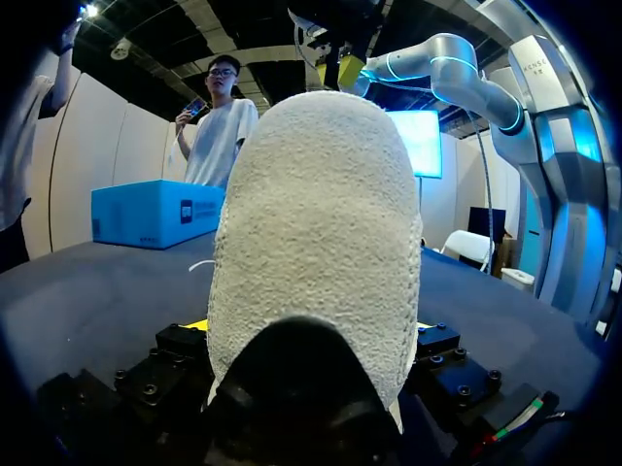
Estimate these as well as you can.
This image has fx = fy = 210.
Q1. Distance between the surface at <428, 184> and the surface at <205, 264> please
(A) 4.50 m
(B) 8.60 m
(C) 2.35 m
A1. (C) 2.35 m

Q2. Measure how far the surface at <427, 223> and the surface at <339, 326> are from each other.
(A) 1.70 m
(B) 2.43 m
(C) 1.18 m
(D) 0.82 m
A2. (B) 2.43 m

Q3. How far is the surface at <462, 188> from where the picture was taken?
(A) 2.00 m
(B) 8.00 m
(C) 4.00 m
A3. (A) 2.00 m

